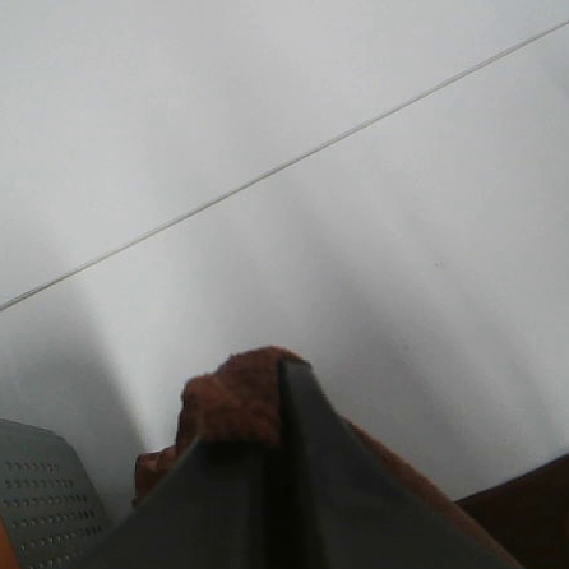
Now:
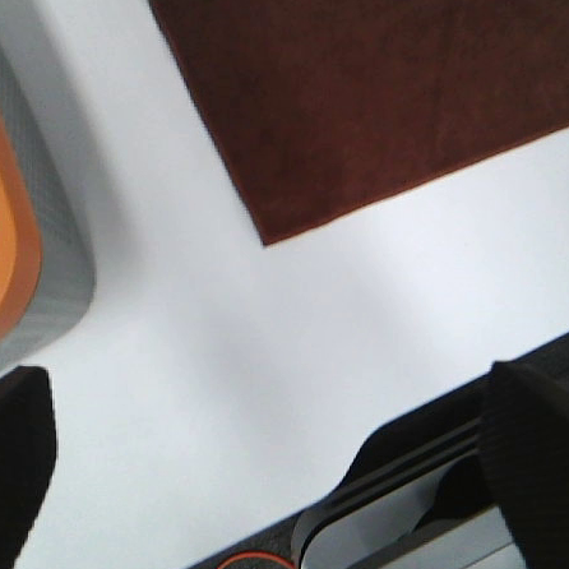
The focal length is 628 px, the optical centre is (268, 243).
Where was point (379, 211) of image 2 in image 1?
out of view
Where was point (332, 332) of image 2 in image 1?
out of view
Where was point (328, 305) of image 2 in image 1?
out of view
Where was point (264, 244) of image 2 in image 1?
out of view
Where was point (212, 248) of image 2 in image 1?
out of view
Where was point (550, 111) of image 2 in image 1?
out of view
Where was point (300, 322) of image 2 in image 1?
out of view
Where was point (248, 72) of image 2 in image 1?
out of view
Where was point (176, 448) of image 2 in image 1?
out of view
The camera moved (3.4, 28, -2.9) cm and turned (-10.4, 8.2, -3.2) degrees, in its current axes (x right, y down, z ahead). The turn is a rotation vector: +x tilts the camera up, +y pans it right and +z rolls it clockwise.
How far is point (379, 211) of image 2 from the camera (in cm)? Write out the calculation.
In image 1: out of view, so can't triangulate
Estimated depth ≈ 44.1 cm
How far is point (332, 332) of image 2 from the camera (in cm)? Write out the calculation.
In image 1: out of view, so can't triangulate
Estimated depth ≈ 42.5 cm
